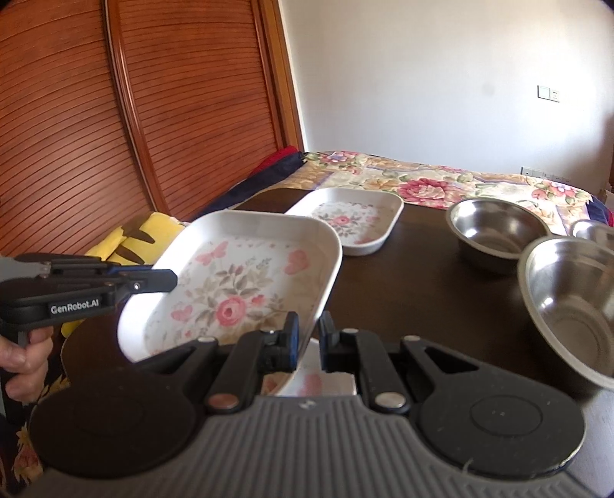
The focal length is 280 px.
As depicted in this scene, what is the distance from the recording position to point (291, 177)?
100.6 centimetres

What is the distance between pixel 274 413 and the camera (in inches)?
2.03

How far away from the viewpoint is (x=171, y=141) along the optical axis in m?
0.70

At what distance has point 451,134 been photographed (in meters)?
1.49

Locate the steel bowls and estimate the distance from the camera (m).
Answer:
(495, 230), 0.266 m

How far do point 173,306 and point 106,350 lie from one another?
0.14 m

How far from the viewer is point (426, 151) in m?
1.64

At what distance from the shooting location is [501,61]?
41.24 inches

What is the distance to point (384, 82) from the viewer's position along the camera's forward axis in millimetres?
1492

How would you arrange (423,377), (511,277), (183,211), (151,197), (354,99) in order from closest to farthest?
1. (423,377)
2. (511,277)
3. (151,197)
4. (183,211)
5. (354,99)

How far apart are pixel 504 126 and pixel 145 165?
6.086 ft

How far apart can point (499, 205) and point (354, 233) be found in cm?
17.7

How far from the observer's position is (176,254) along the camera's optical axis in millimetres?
175

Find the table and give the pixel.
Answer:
(415, 291)

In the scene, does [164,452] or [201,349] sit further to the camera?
[201,349]

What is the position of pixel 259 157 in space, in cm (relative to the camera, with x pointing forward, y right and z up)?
(105.8, -21.0, 37.7)

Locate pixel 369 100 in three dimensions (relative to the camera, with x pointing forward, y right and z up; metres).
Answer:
(1.612, 0.383, 0.999)

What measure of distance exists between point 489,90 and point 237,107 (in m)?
1.45
